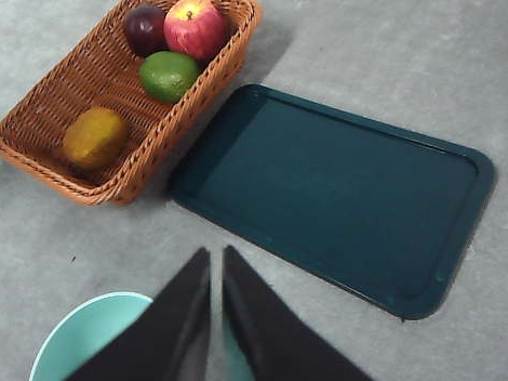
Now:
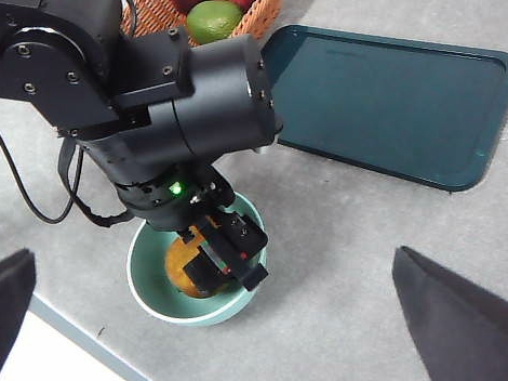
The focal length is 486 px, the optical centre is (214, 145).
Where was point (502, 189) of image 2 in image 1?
[459, 324]
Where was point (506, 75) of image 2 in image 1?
[477, 179]
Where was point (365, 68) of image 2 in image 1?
[327, 149]
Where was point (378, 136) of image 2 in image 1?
[332, 237]
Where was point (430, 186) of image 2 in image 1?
[382, 309]
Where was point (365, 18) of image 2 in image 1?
[333, 86]
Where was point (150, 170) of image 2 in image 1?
moved
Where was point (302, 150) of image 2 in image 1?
[249, 242]
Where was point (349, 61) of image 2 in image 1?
[310, 137]
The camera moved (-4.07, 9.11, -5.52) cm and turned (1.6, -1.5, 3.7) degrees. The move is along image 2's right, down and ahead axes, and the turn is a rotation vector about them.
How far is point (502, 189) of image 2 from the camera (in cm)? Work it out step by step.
Match in image 1: (459, 324)
Lens distortion: small
Without the rotation = (459, 324) rotated by (-1.6, 1.5, -3.7) degrees = (490, 325)
Parallax in y = 325 - 189 = 136 px
Pixels from centre = 325 - 145 = 180 px
Depth = (focal length * move down - pixels from centre * move ahead) / parallax = (486 * 9.11 - 180 * (-5.52)) / 136 = (4427.46 - (-993.6)) / 136 = 5421.06 / 136 = 39.9 cm
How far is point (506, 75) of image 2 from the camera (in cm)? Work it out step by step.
Match in image 1: (477, 179)
Lens distortion: small
Without the rotation = (477, 179) rotated by (-1.6, 1.5, -3.7) degrees = (496, 176)
Parallax in y = 176 - 75 = 101 px
Pixels from centre = 176 - 145 = 31 px
Depth = (focal length * move down - pixels from centre * move ahead) / parallax = (486 * 9.11 - 31 * (-5.52)) / 101 = (4427.46 - (-171.12)) / 101 = 4598.58 / 101 = 45.5 cm
